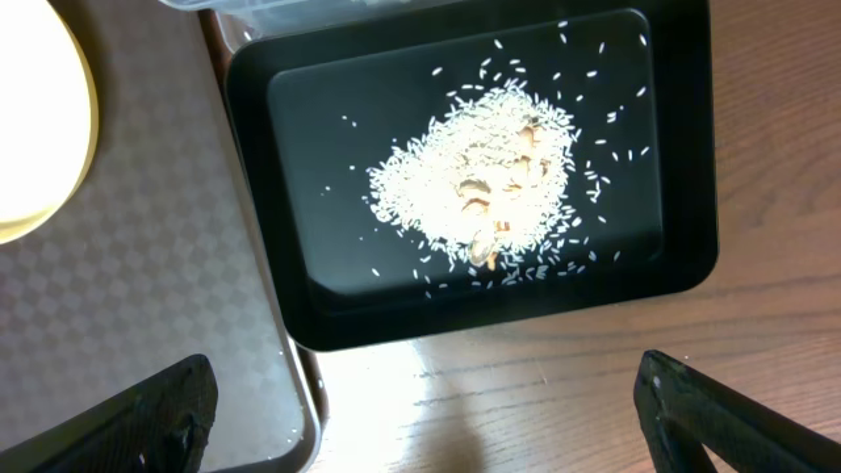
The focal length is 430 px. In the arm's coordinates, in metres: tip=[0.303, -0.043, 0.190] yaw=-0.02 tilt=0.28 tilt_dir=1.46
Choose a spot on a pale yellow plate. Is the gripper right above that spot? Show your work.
Pale yellow plate: pixel (47, 92)
Going straight down, the gripper lands at: (410, 240)
Error right in the image ≈ -0.233 m
Error up in the image ≈ 0.097 m
Image right, in the arm's axes = (cos(yaw), sin(yaw)) = (cos(-0.02), sin(-0.02)) = (1.000, -0.020)
Image up, in the arm's axes = (-sin(yaw), cos(yaw)) = (0.020, 1.000)
Move = error right × image right + error up × image up = -0.233 × (1.000, -0.020) + 0.097 × (0.020, 1.000) = (-0.231, 0.102) m
Goal = tip + move = (0.303, -0.043) + (-0.231, 0.102) = (0.072, 0.059) m
Distance to move = √((-0.231)² + 0.102²) = 0.253 m
Lined up (within 0.02 m)? 0.253 ≥ 0.02, so no
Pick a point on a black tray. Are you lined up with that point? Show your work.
Black tray: pixel (334, 91)
Going straight down, the gripper lands at: (410, 240)
Error right in the image ≈ -0.050 m
Error up in the image ≈ 0.099 m
Image right, in the arm's axes = (cos(yaw), sin(yaw)) = (cos(-0.02), sin(-0.02)) = (1.000, -0.020)
Image up, in the arm's axes = (-sin(yaw), cos(yaw)) = (0.020, 1.000)
Move = error right × image right + error up × image up = -0.050 × (1.000, -0.020) + 0.099 × (0.020, 1.000) = (-0.048, 0.100) m
Goal = tip + move = (0.303, -0.043) + (-0.048, 0.100) = (0.255, 0.057) m
Distance to move = √((-0.048)² + 0.100²) = 0.111 m
Lined up (within 0.02 m)? 0.111 ≥ 0.02, so no
